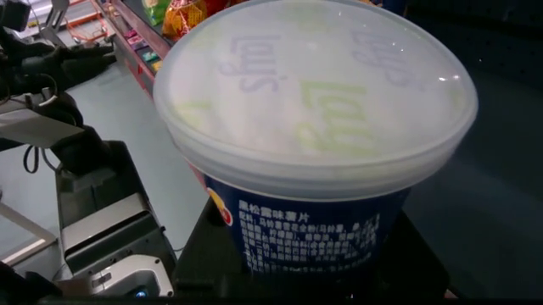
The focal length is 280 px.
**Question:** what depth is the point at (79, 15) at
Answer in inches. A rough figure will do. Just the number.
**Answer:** 133

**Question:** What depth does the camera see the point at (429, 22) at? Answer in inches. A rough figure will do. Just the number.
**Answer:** 17

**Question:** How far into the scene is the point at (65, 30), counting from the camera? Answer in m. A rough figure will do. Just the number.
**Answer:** 3.33

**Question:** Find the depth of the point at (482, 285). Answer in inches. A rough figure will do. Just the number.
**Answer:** 9

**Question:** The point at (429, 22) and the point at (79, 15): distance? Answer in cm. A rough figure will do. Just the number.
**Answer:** 418

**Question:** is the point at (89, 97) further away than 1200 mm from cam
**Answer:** Yes.

